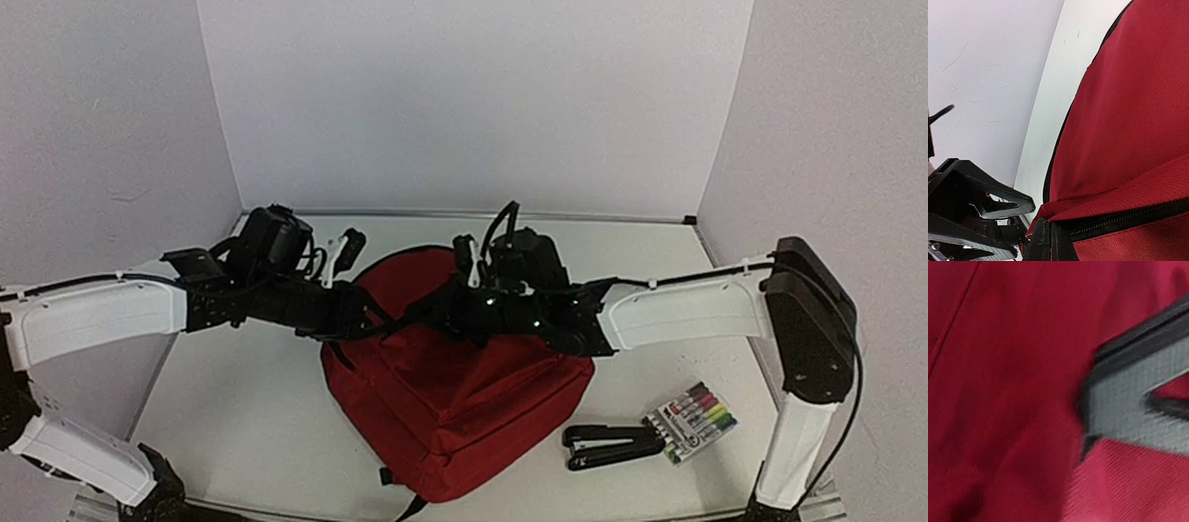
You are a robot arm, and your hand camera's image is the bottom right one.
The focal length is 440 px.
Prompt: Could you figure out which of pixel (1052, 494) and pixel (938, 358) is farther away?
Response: Pixel (938, 358) is the farther one.

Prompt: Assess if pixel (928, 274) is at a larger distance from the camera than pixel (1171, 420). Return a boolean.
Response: True

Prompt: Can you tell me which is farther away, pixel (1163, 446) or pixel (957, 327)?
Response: Pixel (957, 327) lies farther out.

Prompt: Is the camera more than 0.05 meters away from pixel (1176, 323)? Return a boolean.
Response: True

